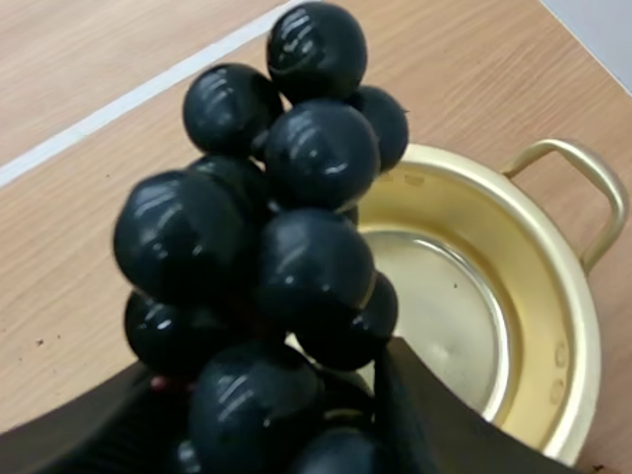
Say the depth of the spot at (432, 27).
0.341 metres
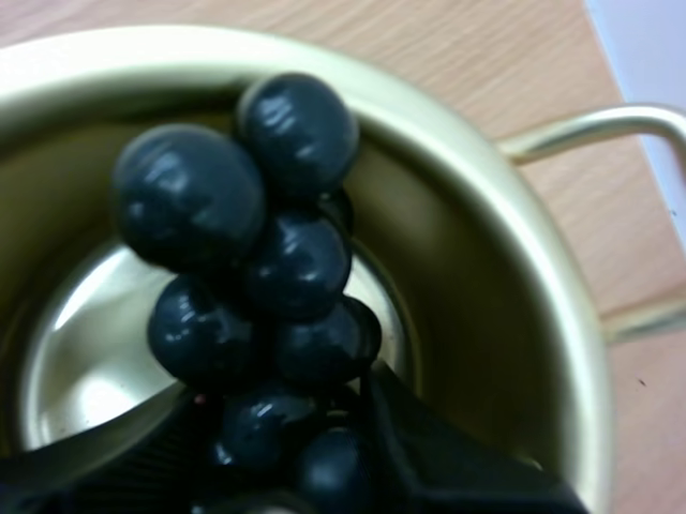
Say the depth of the spot at (566, 418).
0.087 metres
